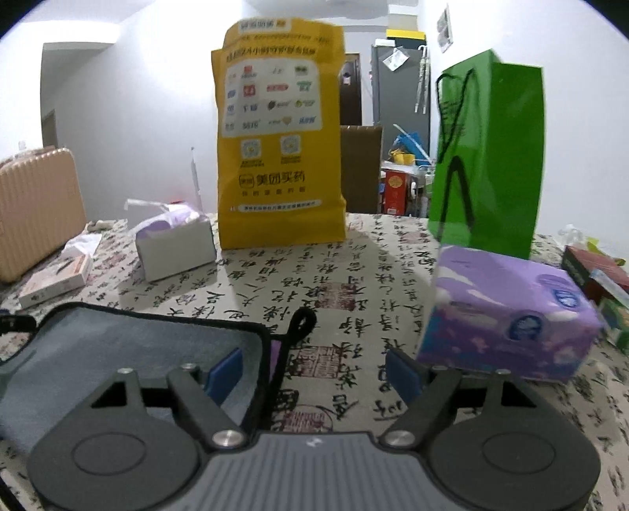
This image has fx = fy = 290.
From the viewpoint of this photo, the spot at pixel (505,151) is 9.7 inches away.
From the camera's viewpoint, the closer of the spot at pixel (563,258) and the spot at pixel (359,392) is the spot at pixel (359,392).
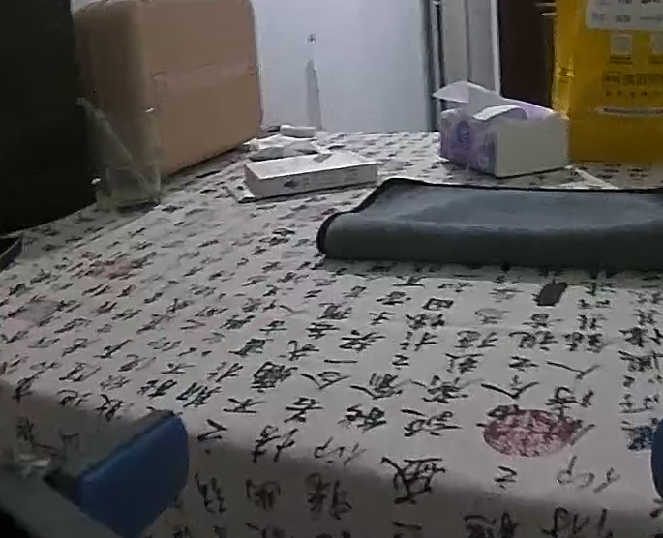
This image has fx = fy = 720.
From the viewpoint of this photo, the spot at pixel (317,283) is 20.3 inches away.
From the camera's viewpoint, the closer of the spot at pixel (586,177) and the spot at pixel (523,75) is the spot at pixel (586,177).
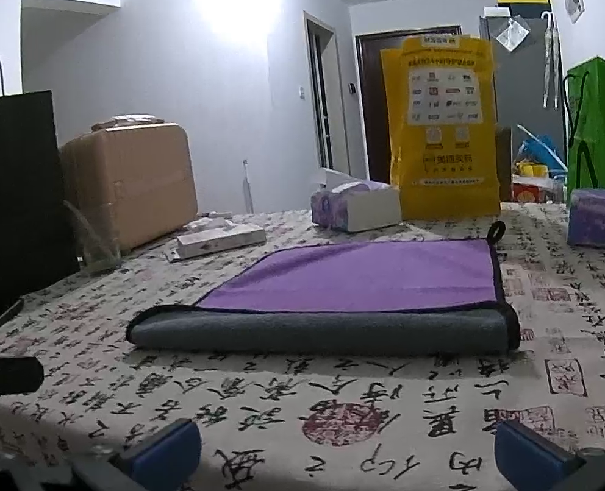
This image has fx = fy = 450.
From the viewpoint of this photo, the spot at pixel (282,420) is 9.0 inches away.
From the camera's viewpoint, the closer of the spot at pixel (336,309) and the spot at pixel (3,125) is the spot at pixel (336,309).
